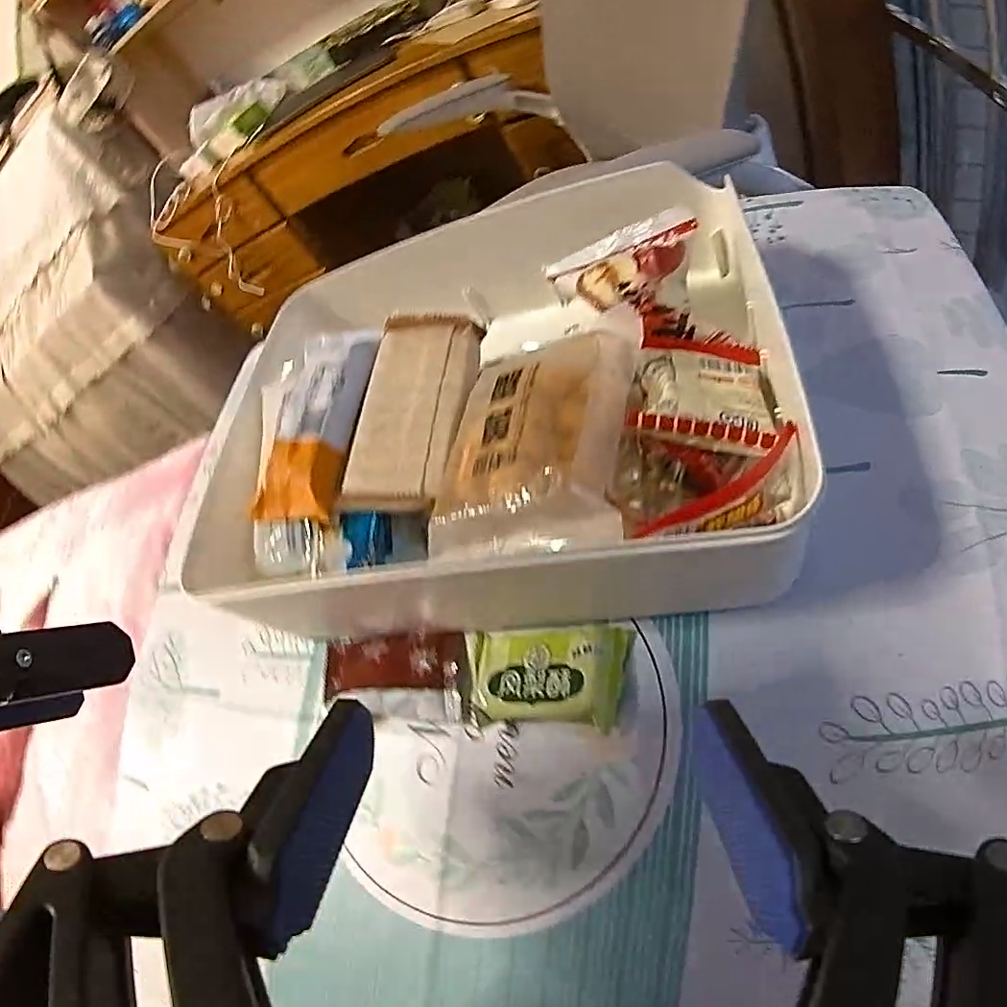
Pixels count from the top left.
<question>I'm curious how long the green packet is. Answer in centimetres. Digits only.</question>
<answer>7.1</answer>
<question>How wide should I open the fingers to get around the green packet, in centimetres? Digits only.</question>
<answer>4.1</answer>
<question>the depth at the green packet, in centimetres? Digits only.</question>
<answer>25.9</answer>
